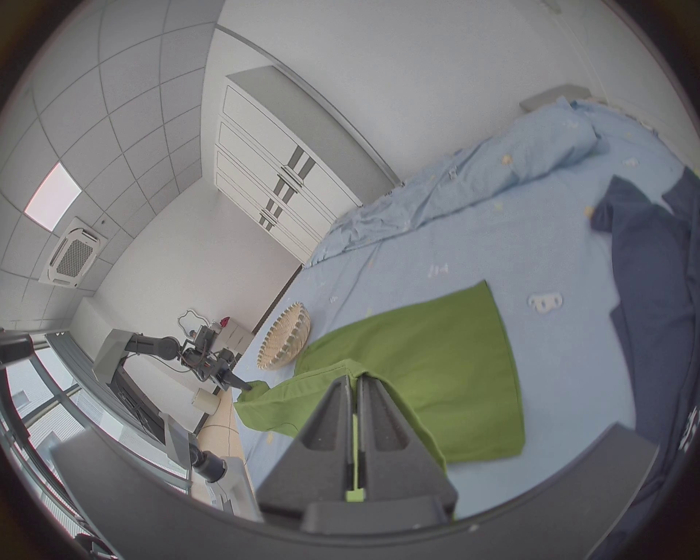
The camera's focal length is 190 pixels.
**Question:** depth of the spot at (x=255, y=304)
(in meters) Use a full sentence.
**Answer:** In camera coordinates, the spot at (x=255, y=304) has a depth of 3.299m.

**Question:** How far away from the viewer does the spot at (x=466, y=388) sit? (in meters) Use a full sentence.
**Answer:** Measured from the camera, the spot at (x=466, y=388) is 0.202m away.

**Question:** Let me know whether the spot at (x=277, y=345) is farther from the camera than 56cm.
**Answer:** Yes.

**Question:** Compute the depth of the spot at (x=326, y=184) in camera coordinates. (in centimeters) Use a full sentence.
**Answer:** Seen from the camera, the spot at (x=326, y=184) lies at a depth of 136.2cm.

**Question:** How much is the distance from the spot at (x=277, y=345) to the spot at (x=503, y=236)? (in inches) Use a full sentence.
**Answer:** As the crow flies, the spot at (x=277, y=345) to the spot at (x=503, y=236) is 32.5in.

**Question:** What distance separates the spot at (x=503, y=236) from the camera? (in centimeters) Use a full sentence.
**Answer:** Relative to the camera, the spot at (x=503, y=236) sits at a depth of 31.2cm.

